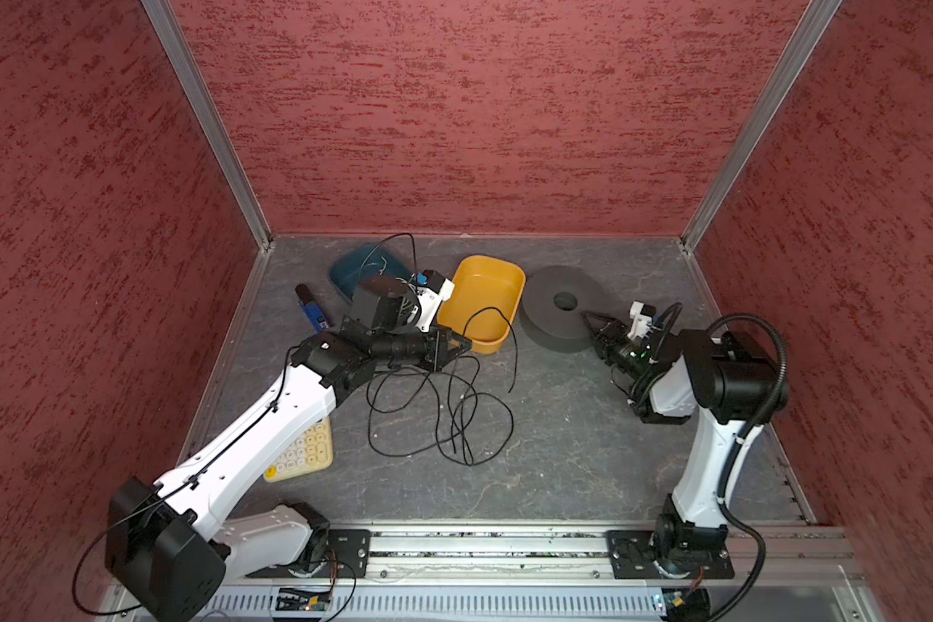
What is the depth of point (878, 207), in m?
0.712
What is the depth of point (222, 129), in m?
1.012
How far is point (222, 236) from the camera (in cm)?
107.0
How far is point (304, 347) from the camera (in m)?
0.547
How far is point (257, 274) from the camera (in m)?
1.213
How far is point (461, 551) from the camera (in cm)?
77.5
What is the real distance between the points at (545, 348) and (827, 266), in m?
0.544
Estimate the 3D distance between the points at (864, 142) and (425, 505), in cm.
97.6
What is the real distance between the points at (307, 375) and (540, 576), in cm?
54.3
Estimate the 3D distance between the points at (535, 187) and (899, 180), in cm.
66.3
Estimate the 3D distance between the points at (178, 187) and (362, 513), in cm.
73.0
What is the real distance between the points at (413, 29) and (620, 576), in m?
1.027
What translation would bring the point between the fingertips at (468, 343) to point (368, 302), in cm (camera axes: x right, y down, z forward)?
-13.1, -7.7, -17.1
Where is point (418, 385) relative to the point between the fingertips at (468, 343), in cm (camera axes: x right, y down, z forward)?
-10.3, 12.2, 22.3
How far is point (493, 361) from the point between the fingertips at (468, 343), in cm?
27.6
